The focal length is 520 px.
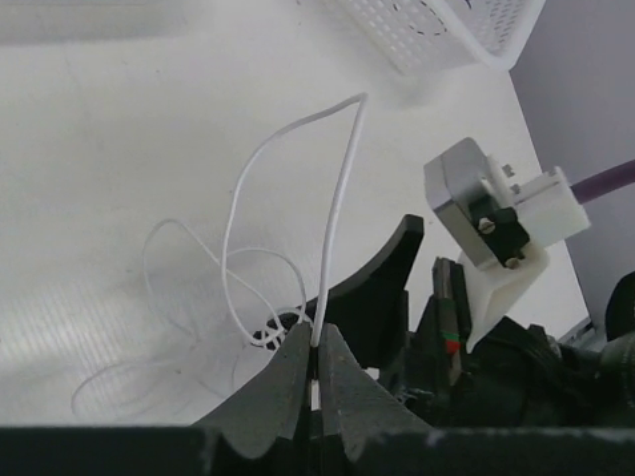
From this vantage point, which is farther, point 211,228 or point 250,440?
point 211,228

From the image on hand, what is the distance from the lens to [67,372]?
311mm

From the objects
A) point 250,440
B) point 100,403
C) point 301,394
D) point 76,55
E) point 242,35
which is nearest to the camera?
point 250,440

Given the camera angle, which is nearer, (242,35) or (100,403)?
(100,403)

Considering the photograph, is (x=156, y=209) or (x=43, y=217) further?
(x=156, y=209)

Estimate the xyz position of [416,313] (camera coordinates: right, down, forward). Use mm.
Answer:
(91, 70, 481)

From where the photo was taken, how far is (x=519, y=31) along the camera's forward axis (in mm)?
493

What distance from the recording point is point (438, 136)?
551 millimetres

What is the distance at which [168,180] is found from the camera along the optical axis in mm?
375

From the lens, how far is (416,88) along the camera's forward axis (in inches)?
21.59

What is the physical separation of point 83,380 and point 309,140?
26.0 centimetres

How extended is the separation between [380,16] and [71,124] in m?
0.29

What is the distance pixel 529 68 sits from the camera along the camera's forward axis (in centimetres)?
70.2

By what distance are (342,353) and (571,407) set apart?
0.512 feet

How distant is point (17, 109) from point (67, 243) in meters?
0.09

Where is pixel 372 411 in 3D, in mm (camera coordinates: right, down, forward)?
(9, 28, 83)

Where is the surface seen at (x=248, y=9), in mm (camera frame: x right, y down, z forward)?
(-58, -190, 448)

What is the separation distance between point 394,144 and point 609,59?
320mm

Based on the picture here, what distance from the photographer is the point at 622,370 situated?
0.20 meters

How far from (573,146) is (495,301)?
56.7cm

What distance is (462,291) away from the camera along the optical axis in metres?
0.23

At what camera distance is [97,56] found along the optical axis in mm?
367

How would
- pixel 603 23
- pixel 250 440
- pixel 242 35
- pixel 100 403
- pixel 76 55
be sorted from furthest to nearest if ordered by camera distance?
pixel 603 23 → pixel 242 35 → pixel 76 55 → pixel 100 403 → pixel 250 440
